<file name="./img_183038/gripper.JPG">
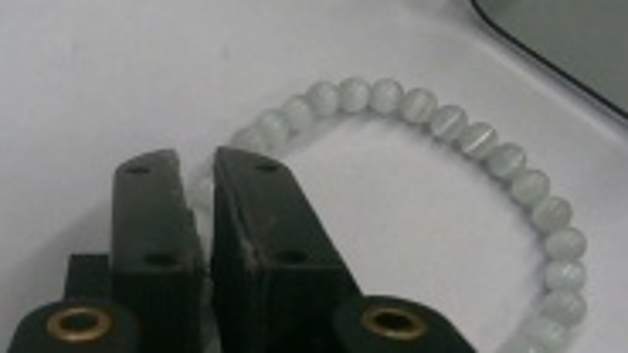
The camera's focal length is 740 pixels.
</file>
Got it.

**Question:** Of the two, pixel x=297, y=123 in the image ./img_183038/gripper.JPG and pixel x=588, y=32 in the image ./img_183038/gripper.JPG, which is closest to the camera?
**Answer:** pixel x=297, y=123 in the image ./img_183038/gripper.JPG

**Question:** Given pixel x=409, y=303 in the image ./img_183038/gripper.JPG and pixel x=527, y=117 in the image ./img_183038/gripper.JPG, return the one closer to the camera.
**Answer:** pixel x=409, y=303 in the image ./img_183038/gripper.JPG

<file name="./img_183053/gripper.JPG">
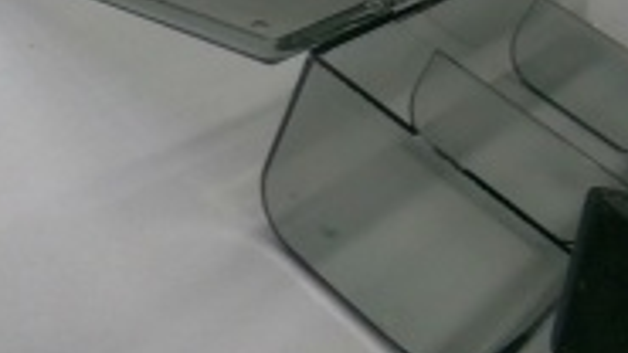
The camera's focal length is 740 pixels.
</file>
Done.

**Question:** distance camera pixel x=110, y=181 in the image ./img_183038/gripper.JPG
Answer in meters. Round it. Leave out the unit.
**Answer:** 0.11

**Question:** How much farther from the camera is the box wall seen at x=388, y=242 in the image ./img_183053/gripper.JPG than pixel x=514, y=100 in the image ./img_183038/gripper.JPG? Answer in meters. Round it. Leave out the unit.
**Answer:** 0.03

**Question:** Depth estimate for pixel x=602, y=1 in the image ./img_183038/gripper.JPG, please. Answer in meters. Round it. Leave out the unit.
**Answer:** 0.17

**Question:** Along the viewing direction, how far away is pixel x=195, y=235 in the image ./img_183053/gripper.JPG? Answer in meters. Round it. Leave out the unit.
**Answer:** 0.16

